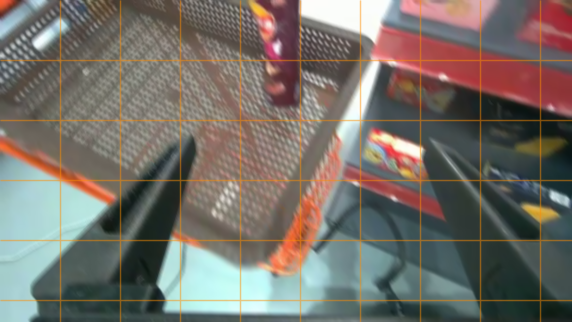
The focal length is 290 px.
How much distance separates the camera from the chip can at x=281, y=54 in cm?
35.2 cm
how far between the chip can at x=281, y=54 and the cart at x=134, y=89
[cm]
26.3 cm
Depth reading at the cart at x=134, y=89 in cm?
46.5 cm
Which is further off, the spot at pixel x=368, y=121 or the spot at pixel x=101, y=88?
the spot at pixel x=368, y=121
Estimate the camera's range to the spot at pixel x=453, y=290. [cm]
88.4 cm
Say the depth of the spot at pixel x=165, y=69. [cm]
48.3 cm
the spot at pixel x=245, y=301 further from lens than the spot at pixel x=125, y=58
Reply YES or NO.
YES
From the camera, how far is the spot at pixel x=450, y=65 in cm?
34.3 cm
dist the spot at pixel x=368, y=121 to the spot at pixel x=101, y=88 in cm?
56.2 cm
